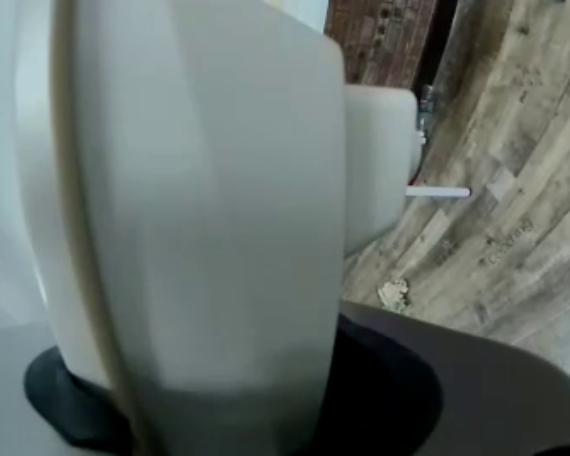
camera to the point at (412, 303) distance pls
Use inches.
48.3
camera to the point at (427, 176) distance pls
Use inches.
44.2
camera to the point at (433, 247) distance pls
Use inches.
43.6
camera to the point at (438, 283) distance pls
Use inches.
42.2
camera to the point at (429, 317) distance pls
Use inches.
43.5
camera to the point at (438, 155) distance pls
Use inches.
41.1
